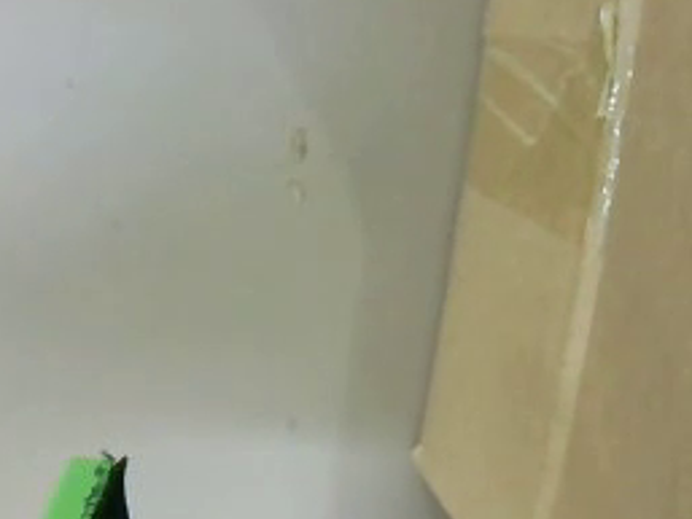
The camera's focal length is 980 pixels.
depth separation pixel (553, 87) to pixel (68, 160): 1.9 in
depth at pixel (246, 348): 12.2 in
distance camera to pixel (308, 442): 12.6 in
